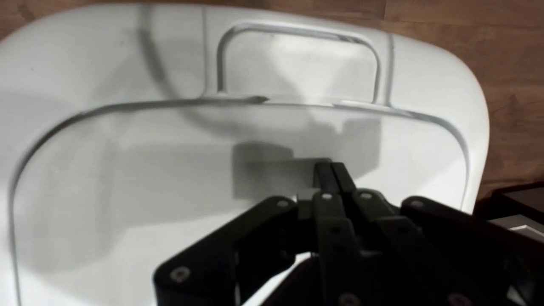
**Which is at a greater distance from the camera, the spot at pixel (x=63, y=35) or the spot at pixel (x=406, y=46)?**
The spot at pixel (x=406, y=46).

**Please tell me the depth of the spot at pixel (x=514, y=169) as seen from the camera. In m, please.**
1.169 meters.

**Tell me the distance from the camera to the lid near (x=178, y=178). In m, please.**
0.161 meters.

